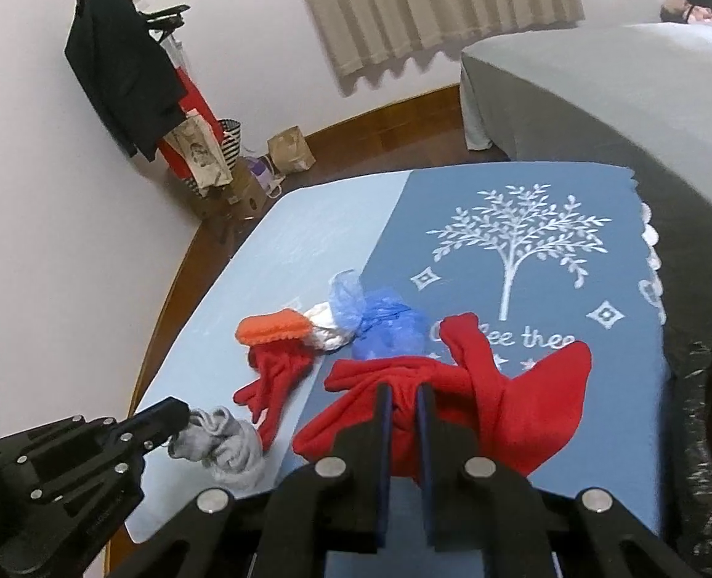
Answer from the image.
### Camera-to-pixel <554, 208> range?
0.397 metres

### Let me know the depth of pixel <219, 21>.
1.650 metres

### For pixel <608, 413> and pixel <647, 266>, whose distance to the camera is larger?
pixel <647, 266>

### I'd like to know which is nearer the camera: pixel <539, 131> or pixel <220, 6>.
pixel <539, 131>

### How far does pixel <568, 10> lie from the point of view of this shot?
1.512 metres

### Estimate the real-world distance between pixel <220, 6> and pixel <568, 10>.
2.001 metres

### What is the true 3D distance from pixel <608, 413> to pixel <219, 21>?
2.370 metres

